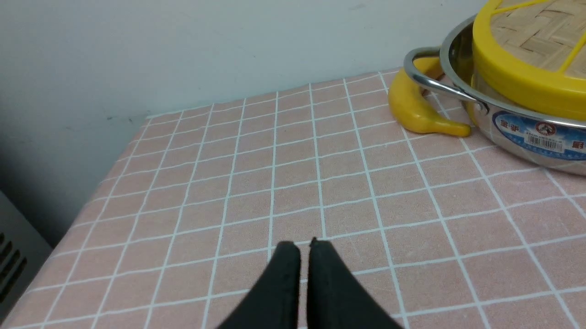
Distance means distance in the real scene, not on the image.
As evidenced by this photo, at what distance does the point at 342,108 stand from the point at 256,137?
0.11 meters

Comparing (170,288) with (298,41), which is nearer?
(170,288)

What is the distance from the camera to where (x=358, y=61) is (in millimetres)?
544

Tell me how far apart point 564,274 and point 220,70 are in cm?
44.8

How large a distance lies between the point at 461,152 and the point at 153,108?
0.42 meters

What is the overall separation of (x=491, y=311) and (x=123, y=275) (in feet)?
0.93

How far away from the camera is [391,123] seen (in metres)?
0.44

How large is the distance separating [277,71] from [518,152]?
12.64 inches

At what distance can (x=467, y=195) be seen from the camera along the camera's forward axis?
336 mm

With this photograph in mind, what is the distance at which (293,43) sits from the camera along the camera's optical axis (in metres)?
0.53

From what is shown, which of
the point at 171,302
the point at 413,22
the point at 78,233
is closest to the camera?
the point at 171,302

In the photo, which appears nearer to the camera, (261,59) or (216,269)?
(216,269)

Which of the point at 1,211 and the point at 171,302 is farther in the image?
the point at 1,211

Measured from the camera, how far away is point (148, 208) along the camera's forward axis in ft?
1.38

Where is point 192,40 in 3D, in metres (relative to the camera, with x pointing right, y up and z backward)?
(-0.132, 0.167, -0.534)

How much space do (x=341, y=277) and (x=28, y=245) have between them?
2.060 ft

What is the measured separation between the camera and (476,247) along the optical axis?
29.5 centimetres

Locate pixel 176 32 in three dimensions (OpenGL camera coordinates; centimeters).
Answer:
(-15.2, 17.4, -52.7)

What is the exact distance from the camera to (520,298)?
25.8cm

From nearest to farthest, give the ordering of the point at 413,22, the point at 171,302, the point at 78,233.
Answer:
the point at 171,302 → the point at 78,233 → the point at 413,22

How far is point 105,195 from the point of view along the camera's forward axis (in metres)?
0.46

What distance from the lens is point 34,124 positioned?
0.62 m

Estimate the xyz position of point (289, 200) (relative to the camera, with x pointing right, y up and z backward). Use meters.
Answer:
(-0.006, -0.029, -0.382)
